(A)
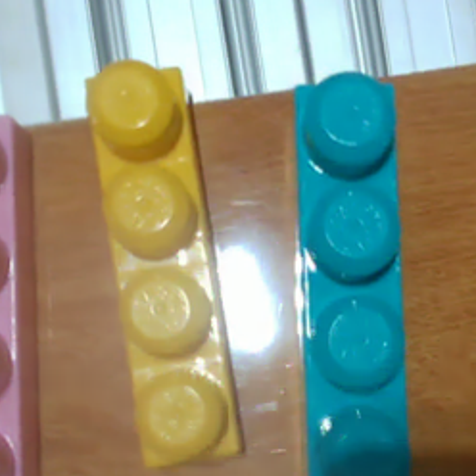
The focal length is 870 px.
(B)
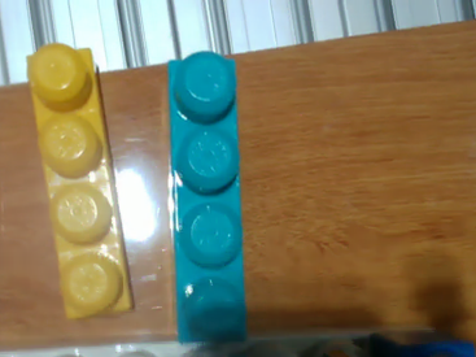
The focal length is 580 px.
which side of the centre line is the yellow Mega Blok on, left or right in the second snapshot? Left.
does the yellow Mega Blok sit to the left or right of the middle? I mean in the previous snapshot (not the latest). Left.
